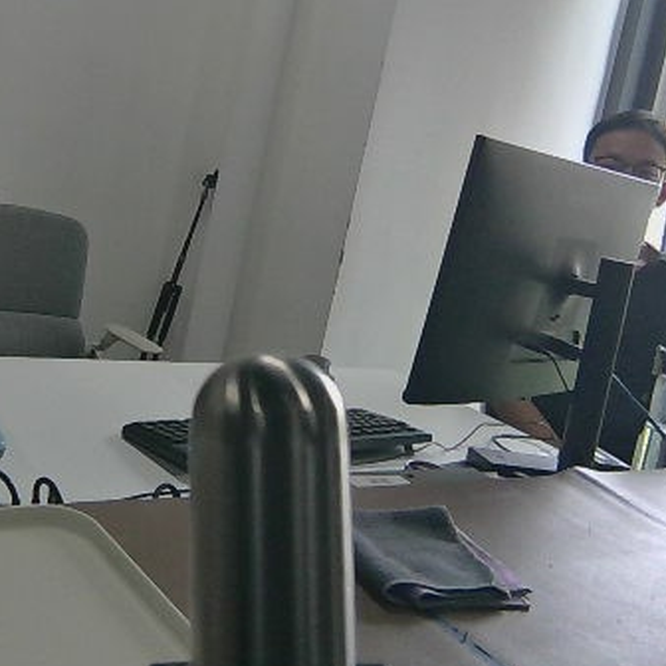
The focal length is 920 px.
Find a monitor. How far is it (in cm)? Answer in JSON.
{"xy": [546, 234], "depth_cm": 115.8}
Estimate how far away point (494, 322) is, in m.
1.125
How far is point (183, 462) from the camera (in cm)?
107.4
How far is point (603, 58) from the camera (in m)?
2.889
